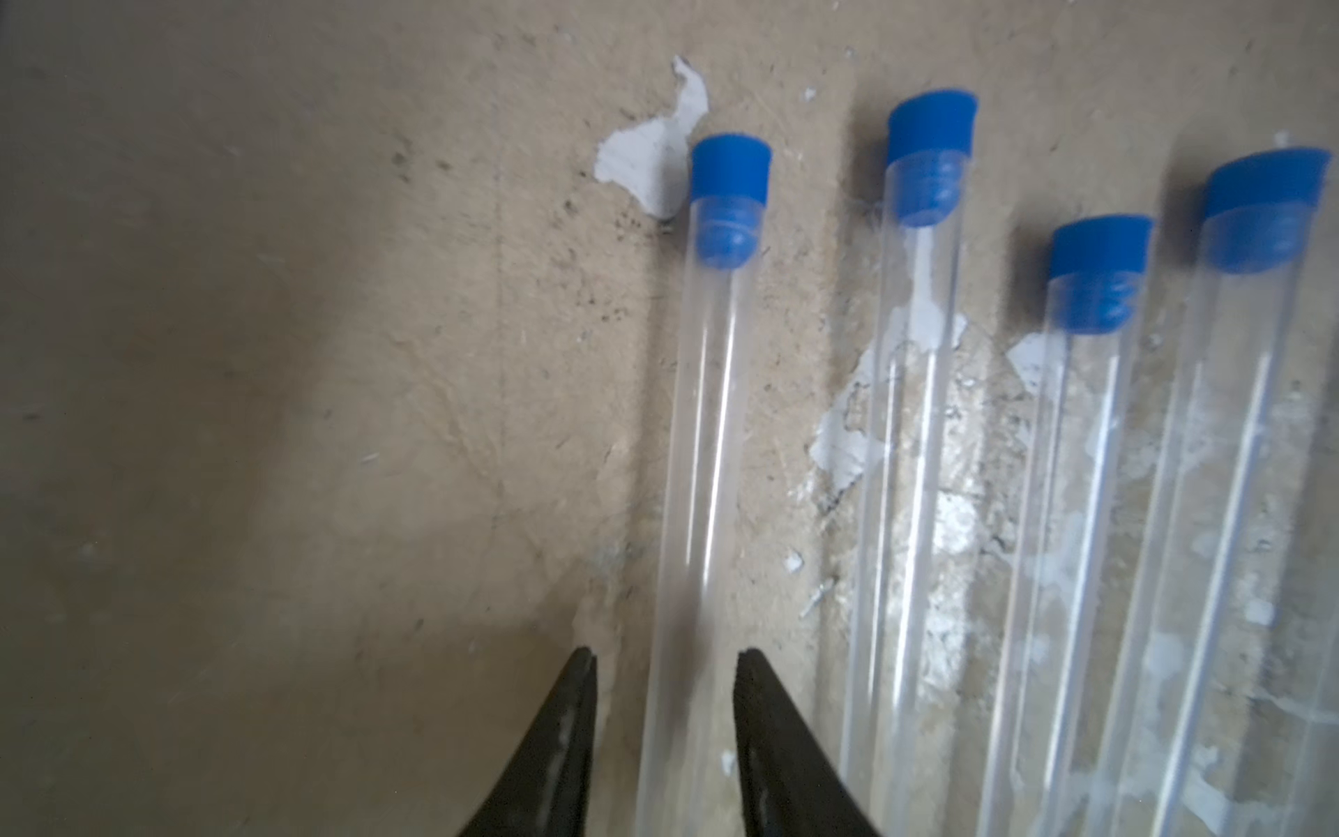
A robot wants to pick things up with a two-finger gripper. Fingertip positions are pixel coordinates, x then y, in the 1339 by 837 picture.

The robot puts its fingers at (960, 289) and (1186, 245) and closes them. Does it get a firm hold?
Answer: Yes

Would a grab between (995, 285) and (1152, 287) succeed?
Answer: Yes

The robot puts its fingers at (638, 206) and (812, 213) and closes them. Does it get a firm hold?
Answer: Yes

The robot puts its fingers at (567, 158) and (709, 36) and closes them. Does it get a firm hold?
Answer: No

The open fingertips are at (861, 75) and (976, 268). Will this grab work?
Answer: Yes

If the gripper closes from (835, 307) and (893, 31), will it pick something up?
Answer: No

